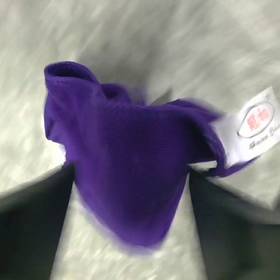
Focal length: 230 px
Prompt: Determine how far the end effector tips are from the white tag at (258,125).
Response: 19.0 cm

